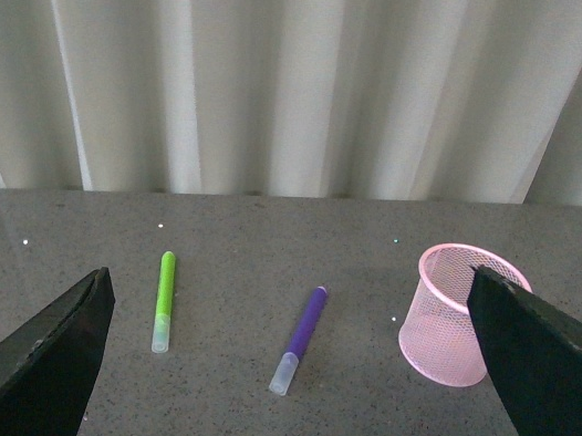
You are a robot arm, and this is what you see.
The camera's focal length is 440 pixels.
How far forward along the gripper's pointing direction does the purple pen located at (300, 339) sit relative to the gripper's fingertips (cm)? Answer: approx. 21.9 centimetres
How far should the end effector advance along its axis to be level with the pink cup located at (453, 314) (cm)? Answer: approx. 17.6 centimetres
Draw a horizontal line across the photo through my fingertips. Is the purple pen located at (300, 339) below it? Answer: yes
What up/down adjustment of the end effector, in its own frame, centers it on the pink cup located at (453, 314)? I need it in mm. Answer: 189 millimetres down
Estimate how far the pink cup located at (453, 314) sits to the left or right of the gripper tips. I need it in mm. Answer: 156 millimetres to the right
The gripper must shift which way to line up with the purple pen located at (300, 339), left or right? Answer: right
